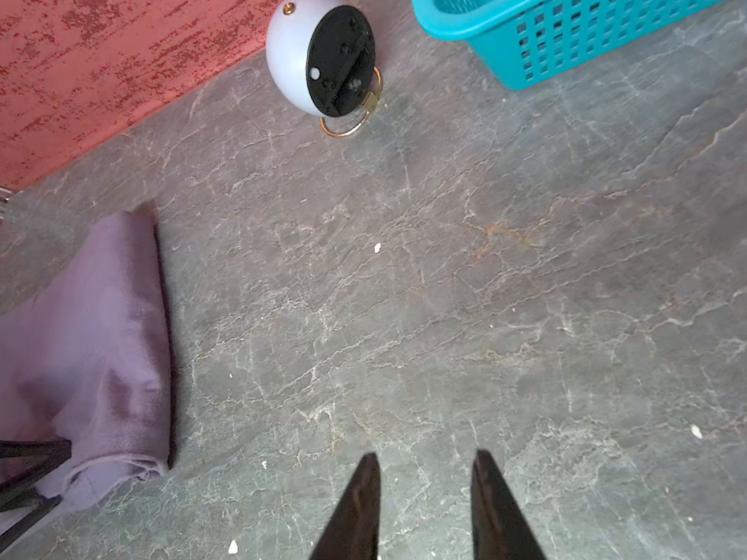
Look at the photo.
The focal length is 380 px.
Which way and how far, on each of its three axes, should the hand travel to reach the teal basket at (561,44)?
right: 3.6 in, then up: 3.7 in, then forward: 8.9 in
How far is it, along the gripper's heading, from the fingertips to the trousers at (105,328)?
10.2 in
Give me the side offset to the trousers at (105,328), measured from the fingertips.
left: 12.9 in
